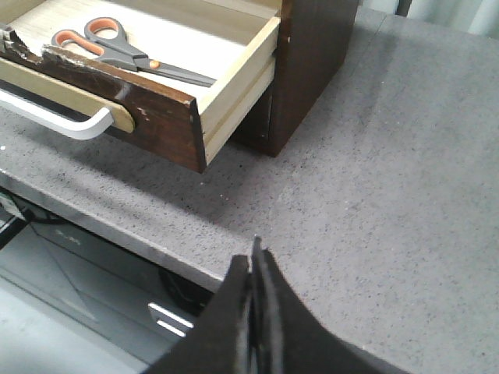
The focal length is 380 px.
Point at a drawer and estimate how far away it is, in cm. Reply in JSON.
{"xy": [221, 39], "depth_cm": 42.3}
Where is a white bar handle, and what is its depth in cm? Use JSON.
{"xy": [86, 130], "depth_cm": 29.9}
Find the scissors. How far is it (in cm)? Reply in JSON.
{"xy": [115, 51], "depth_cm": 39.5}
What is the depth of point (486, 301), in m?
0.37
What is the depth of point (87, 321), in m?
1.04
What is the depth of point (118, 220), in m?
0.42
